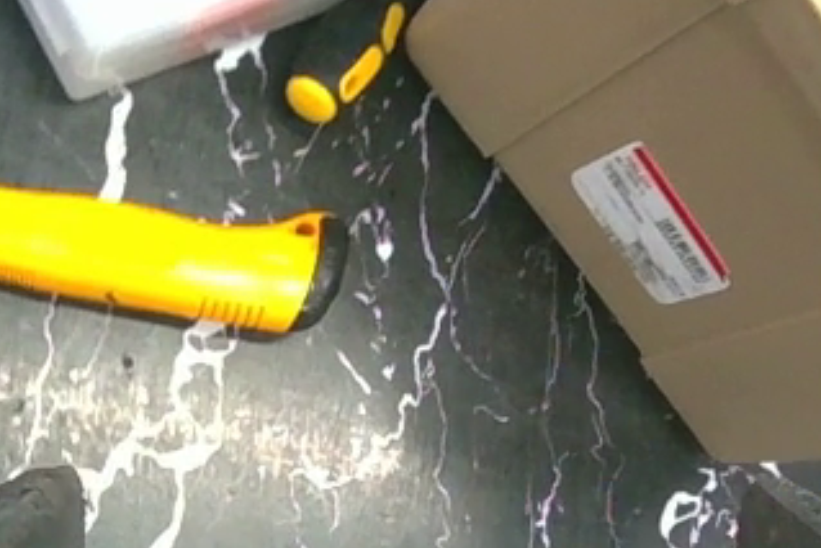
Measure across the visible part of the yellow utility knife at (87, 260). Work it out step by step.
Physical size ≈ 3.1 cm
Edges: (83, 303), (95, 196)
Apparent size = sqrt((95 - 83)^2 + (303 - 196)^2) = 108 px
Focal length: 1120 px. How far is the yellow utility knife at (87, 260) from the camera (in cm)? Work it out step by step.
Depth = focal length * physical size / apparent size = 1120 * 3.1 / 108 = 32.1 cm
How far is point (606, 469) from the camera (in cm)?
40.4
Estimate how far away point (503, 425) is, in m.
0.388
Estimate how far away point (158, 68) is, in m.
0.348
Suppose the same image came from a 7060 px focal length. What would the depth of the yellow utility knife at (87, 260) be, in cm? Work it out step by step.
Depth = focal length * physical size / apparent size = 7060 * 3.1 / 108 = 202.6 cm
